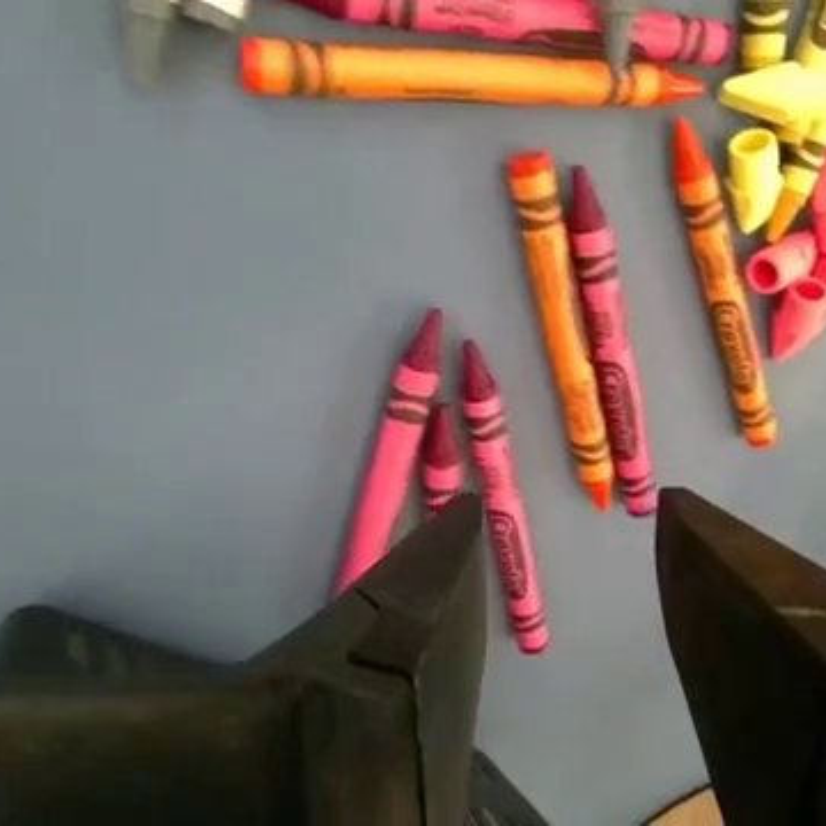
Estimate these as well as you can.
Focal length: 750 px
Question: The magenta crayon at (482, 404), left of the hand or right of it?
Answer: left

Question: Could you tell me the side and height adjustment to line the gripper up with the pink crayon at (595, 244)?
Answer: 1.0 centimeters to the right; 3.3 centimeters up

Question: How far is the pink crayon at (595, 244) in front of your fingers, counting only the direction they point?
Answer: 6.4 centimeters

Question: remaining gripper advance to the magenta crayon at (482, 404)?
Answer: 5.6 centimeters

